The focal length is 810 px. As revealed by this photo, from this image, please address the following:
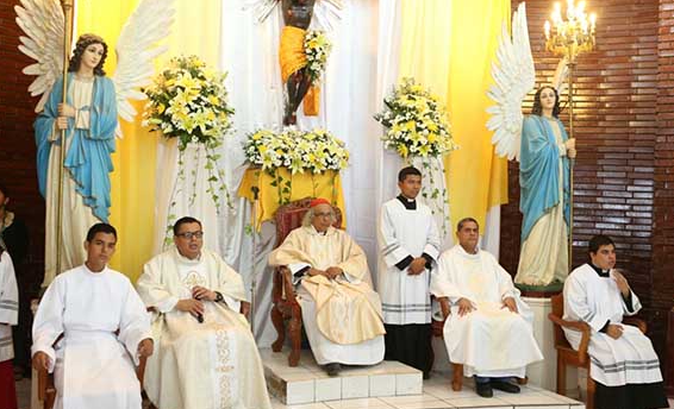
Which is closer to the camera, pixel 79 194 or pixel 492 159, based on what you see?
pixel 79 194

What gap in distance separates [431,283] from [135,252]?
8.50 feet

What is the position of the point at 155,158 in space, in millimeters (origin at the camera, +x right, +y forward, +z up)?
(-1606, 7162, 405)

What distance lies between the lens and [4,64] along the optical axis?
27.2 feet

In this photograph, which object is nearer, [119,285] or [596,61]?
[119,285]

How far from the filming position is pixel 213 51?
7.44m

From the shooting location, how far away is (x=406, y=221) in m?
7.22

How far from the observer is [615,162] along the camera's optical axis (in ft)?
29.1

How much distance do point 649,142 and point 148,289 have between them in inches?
221

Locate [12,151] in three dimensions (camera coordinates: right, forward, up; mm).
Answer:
(-3336, 8316, 545)

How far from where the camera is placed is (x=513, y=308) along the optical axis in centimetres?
681

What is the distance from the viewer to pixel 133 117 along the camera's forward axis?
6757mm

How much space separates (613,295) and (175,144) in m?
3.93

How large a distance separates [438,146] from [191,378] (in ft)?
11.2

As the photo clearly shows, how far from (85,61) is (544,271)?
14.7 feet

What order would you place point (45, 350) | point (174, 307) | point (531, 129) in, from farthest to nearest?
point (531, 129) > point (174, 307) > point (45, 350)

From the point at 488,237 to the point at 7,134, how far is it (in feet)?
16.6

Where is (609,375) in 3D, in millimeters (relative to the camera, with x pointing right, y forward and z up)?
(2168, 6490, -1361)

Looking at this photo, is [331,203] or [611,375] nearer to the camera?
[611,375]

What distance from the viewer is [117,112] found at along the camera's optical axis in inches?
249

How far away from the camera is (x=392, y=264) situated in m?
7.09

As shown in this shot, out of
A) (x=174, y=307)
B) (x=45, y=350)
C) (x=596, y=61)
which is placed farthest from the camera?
(x=596, y=61)

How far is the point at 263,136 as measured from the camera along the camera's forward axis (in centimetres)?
759
